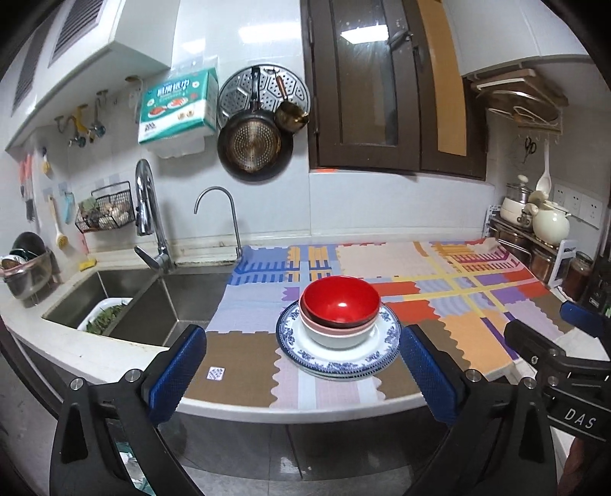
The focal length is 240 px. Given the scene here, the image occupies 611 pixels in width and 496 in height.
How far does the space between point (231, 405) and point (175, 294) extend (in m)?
0.538

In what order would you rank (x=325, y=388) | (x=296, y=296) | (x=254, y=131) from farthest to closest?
(x=254, y=131), (x=296, y=296), (x=325, y=388)

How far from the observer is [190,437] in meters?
0.320

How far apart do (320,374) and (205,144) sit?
673mm

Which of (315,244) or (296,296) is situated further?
(315,244)

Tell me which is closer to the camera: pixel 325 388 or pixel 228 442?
pixel 325 388

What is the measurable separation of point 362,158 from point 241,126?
37.1cm

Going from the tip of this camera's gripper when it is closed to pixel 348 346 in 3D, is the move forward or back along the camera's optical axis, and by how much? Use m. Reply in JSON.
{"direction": "forward", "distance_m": 0.195}

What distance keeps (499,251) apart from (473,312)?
0.437 meters

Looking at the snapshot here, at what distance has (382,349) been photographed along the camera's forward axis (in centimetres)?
32.6

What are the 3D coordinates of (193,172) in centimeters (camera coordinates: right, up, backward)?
(-34.6, 27.2, -64.5)

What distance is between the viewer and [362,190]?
68.8cm

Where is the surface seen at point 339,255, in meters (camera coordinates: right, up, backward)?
(0.108, 0.013, -0.693)

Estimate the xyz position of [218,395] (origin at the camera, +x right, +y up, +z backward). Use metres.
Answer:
(-0.121, -0.196, -0.281)

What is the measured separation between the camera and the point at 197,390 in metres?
0.285

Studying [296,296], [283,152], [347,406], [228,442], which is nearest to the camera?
[347,406]

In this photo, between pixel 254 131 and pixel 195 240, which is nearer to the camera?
pixel 254 131

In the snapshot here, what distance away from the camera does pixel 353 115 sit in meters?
0.638

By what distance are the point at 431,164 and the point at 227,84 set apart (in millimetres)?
727

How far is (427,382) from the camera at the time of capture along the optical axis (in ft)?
0.247

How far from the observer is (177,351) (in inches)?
3.18

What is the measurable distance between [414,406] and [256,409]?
0.226 meters

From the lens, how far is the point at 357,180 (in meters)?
0.674

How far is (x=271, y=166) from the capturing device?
2.036 feet

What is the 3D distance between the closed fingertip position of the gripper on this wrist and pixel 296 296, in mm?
385

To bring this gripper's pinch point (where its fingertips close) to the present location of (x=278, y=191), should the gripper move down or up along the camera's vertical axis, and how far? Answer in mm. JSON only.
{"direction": "up", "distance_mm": 239}

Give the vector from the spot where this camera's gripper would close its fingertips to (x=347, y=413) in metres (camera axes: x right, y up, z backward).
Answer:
(0.060, -0.174, -0.133)
